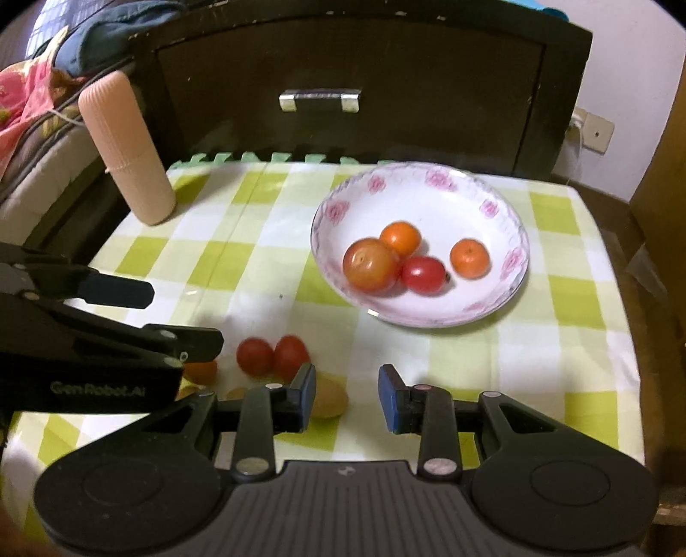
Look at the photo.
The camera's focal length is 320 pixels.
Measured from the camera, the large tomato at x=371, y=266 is 0.221m away.
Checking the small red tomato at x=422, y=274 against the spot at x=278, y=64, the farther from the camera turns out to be the spot at x=278, y=64.
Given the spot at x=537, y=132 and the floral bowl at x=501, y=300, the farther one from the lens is the spot at x=537, y=132.
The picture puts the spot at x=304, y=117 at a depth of 0.331m.
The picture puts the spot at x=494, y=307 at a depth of 0.204m.
